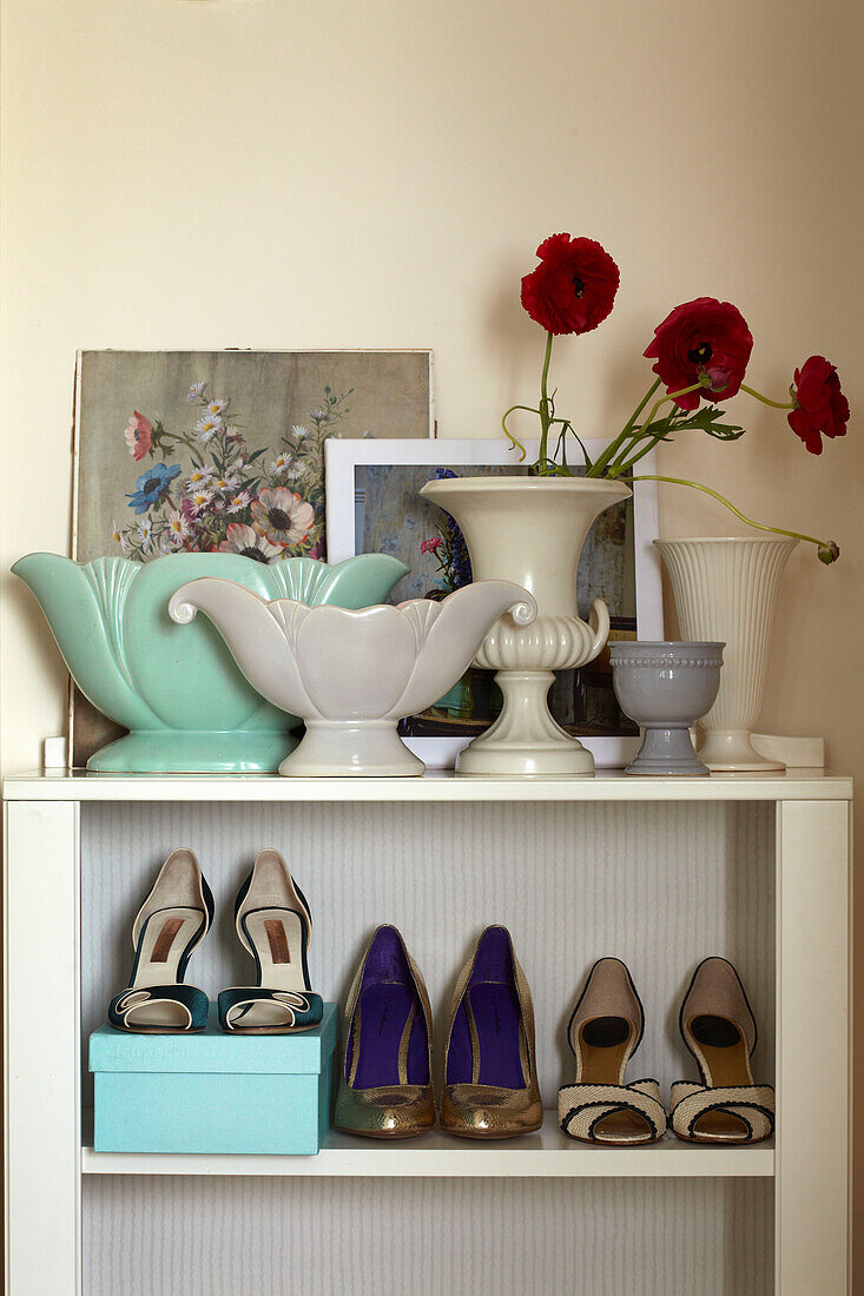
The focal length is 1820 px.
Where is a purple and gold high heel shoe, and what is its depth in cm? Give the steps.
Location: (386, 1045)
Edges: (383, 1136), (390, 928)
Size in the image = √((390 - 383)² + (1136 - 928)²) = 208 px
True size ≈ 17.5 cm
Depth = focal length × true size / size in the image = 1820 × 17.5 / 208 = 153.1 cm
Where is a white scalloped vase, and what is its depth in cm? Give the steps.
Location: (558, 630)
Edges: (529, 477), (532, 773)
Size in the image = √((532 - 529)² + (773 - 477)²) = 296 px
True size ≈ 24.2 cm
Depth = focal length × true size / size in the image = 1820 × 24.2 / 296 = 148.8 cm
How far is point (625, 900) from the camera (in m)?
1.626
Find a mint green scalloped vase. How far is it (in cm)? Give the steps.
Location: (183, 659)
Edges: (66, 659), (386, 596)
Size in the image = √((386 - 66)² + (659 - 596)²) = 326 px
True size ≈ 26.4 cm
Depth = focal length × true size / size in the image = 1820 × 26.4 / 326 = 147.4 cm
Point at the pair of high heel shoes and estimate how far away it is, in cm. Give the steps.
Location: (408, 1045)
Edges: (343, 1050), (532, 1042)
Size in the image = √((532 - 343)² + (1050 - 1042)²) = 189 px
True size ≈ 16.0 cm
Depth = focal length × true size / size in the image = 1820 × 16.0 / 189 = 154.1 cm
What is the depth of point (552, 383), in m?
1.647
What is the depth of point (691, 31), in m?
1.650
